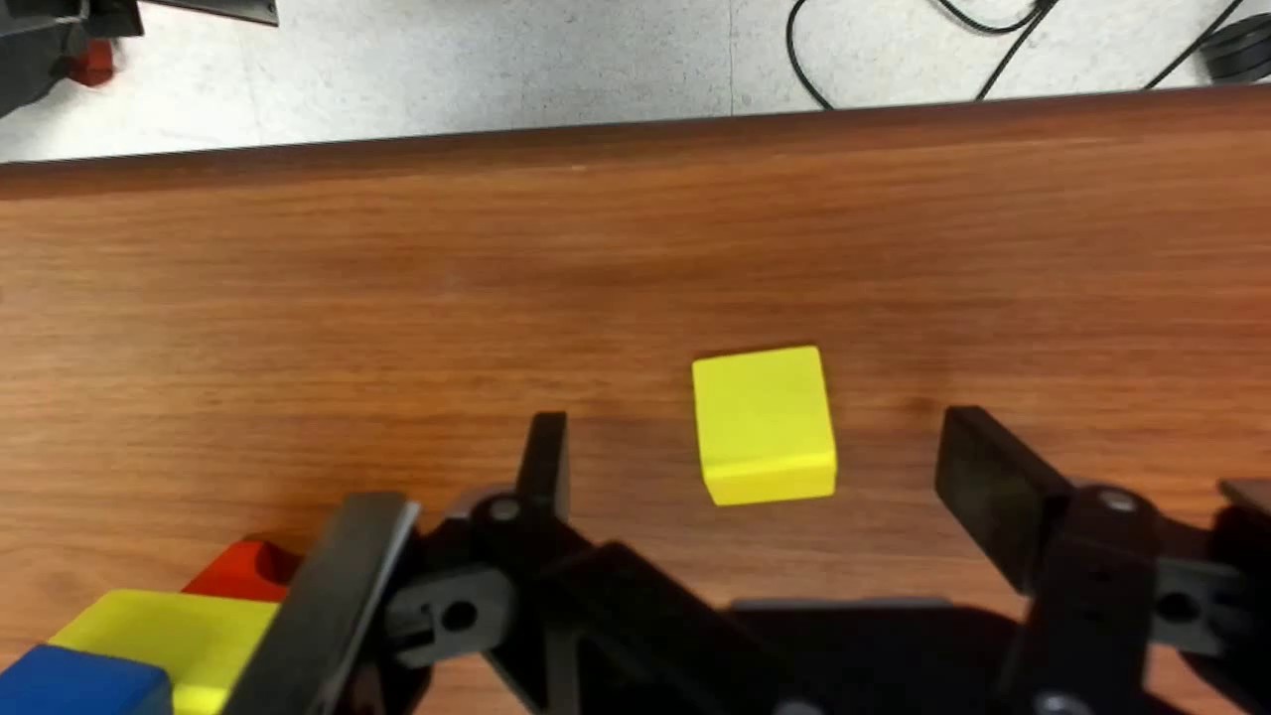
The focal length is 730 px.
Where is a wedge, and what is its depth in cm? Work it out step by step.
Location: (764, 422)
Edge pixels: (756, 351), (773, 501)
Span in pixels = sqrt((773 - 756)**2 + (501 - 351)**2) = 151 px
Actual span ~ 3.8 cm
Distance from the camera = focal length * actual span / span in pixels = 730 * 3.8 / 151 = 18.4 cm
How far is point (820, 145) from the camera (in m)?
0.161
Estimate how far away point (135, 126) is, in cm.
100.5
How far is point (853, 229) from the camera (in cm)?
16.2
